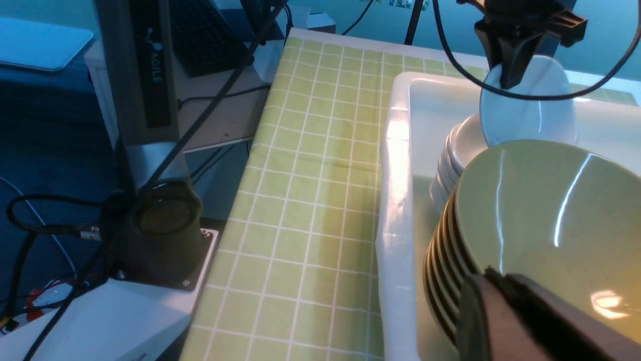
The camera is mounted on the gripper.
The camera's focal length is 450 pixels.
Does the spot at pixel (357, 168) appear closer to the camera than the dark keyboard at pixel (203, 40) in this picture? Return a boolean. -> true
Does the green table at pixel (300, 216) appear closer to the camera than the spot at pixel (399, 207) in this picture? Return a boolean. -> false
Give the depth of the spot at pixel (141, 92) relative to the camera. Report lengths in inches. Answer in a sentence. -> In this image, the depth of the spot at pixel (141, 92) is roughly 13.2 inches.
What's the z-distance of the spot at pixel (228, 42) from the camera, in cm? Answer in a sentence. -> In this image, the depth of the spot at pixel (228, 42) is roughly 102.6 centimeters.
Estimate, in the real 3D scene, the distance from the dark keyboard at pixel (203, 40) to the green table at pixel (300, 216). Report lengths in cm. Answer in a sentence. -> Measured in 3D, the distance from the dark keyboard at pixel (203, 40) to the green table at pixel (300, 216) is 62.9 centimeters.
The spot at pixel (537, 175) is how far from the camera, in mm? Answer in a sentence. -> The spot at pixel (537, 175) appears at a camera distance of 438 millimeters.
